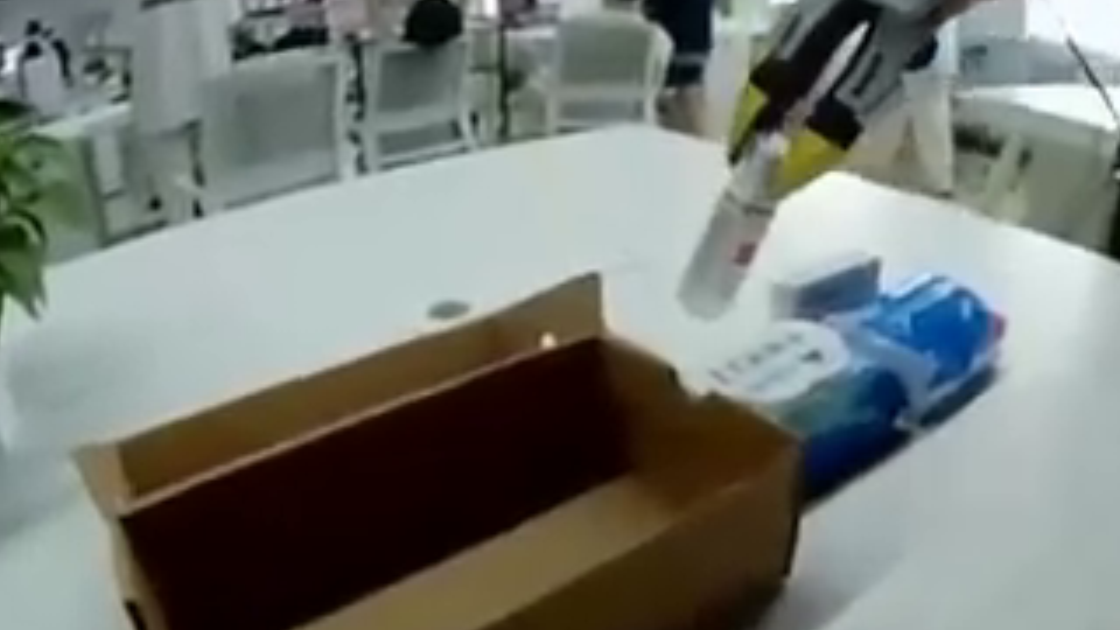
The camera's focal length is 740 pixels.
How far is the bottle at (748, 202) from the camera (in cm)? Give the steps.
Real size ≈ 12.0 cm
Opposite edges: (697, 312), (780, 134)
Apparent size = √((780 − 697)² + (312 − 134)²) = 196 px
Distance from the camera = focal length × real size ÷ apparent size = 740 × 12.0 ÷ 196 = 45.3 cm
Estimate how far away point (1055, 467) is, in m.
0.458
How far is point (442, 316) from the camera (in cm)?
64.4
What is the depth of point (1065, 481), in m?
0.442
